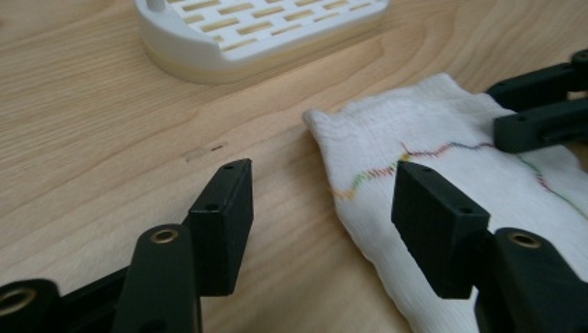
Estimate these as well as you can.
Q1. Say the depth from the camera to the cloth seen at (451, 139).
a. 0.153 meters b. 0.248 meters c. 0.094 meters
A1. a. 0.153 meters

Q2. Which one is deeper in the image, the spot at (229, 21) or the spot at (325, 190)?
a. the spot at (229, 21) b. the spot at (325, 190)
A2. a. the spot at (229, 21)

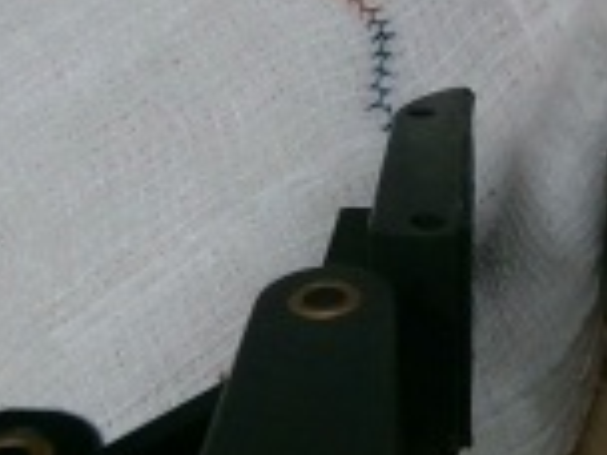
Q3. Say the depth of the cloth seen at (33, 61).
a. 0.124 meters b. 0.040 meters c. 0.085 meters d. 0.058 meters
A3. a. 0.124 meters

